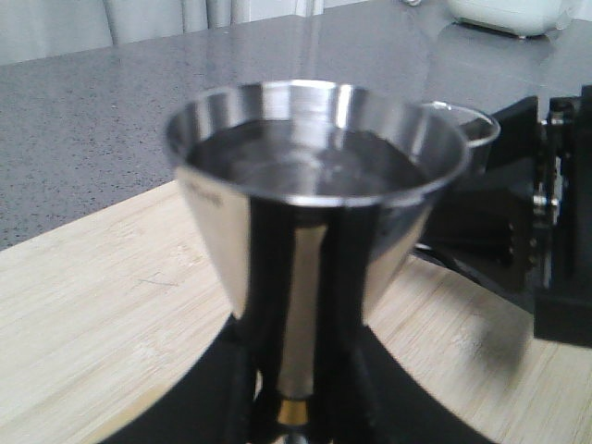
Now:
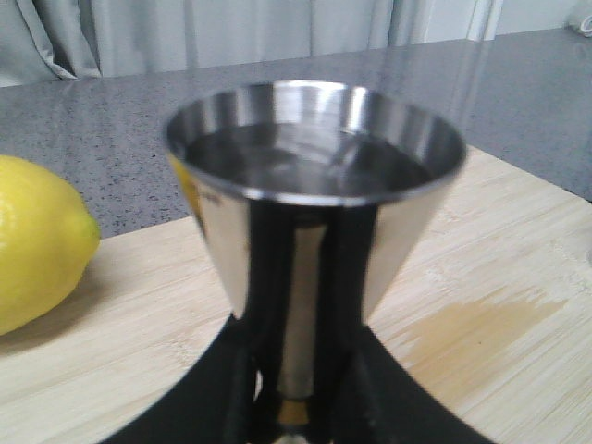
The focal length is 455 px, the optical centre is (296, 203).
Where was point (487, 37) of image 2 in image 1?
[315, 11]
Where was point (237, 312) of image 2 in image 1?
on the gripper
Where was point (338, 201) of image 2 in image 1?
moved
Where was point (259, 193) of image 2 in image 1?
moved
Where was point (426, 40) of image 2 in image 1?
[252, 17]
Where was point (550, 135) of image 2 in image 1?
hidden
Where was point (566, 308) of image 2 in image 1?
hidden
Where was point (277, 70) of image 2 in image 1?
[64, 67]
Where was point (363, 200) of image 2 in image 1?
moved
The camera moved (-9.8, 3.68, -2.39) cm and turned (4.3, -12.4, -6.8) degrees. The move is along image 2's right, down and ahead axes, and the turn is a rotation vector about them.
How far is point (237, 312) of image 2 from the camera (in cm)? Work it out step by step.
Same point in image 1: it moves with the camera, so can't triangulate
Depth by eye ≈ 7.9 cm
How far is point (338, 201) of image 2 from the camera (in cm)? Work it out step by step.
Same point in image 1: it moved, so can't triangulate
Depth by eye ≈ 5.5 cm
